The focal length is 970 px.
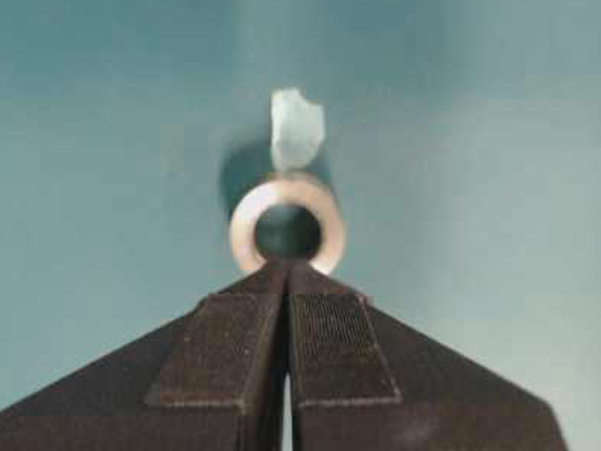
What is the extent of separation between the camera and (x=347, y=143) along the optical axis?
0.712 ft

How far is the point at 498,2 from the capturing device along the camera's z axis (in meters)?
0.210

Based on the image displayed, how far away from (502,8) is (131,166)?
0.089 meters

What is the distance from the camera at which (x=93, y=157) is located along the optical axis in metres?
0.217

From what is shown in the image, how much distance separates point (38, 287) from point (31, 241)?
0.037 feet

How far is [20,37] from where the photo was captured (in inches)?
8.24

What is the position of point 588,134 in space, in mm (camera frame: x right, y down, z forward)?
(65, -20, 218)

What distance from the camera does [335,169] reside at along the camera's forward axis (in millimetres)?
218

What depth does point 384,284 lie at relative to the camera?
8.94 inches

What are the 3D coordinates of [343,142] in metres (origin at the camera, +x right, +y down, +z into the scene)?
(0.010, -0.019, 0.217)

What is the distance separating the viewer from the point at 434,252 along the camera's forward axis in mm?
225

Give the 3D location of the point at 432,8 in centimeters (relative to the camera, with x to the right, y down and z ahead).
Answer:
(2.9, -4.7, 21.0)

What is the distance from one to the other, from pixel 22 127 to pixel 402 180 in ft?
0.280

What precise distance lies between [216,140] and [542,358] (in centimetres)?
9.4

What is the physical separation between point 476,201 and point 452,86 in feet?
0.090

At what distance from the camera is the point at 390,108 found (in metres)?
0.215

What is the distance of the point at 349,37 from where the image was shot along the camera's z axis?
21.1cm

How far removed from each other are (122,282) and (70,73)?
0.160 ft
